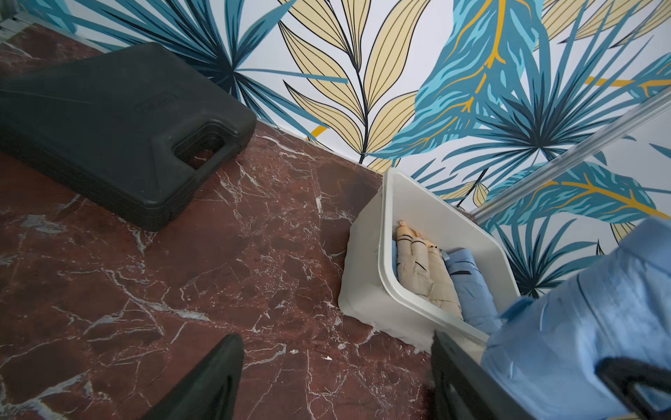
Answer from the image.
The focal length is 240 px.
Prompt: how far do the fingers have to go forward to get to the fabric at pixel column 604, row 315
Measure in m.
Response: 0.044 m

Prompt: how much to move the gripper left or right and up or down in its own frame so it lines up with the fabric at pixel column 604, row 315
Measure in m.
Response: 0.176 m right, then 0.039 m down

